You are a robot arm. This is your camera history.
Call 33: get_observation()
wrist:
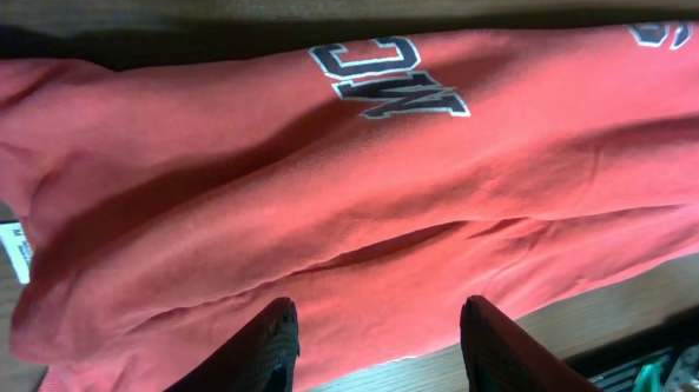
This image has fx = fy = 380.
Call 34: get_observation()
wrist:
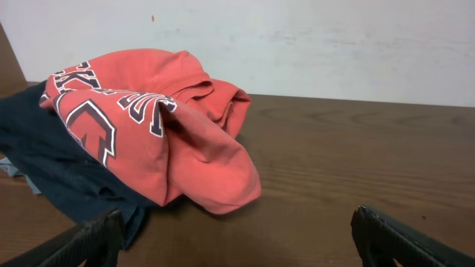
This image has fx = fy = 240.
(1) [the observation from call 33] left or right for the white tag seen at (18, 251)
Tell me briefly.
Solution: Going by the photo, left.
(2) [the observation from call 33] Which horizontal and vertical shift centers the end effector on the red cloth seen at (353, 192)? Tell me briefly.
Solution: 0.9 cm left and 0.8 cm up in the tool frame.
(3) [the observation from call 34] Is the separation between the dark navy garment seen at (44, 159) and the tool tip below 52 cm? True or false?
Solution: true
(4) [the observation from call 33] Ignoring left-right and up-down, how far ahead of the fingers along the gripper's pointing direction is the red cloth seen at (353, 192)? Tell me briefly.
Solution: Approximately 5.0 cm.
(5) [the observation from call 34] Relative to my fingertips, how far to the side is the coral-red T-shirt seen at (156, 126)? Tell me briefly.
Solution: About 6.6 cm left, I think.
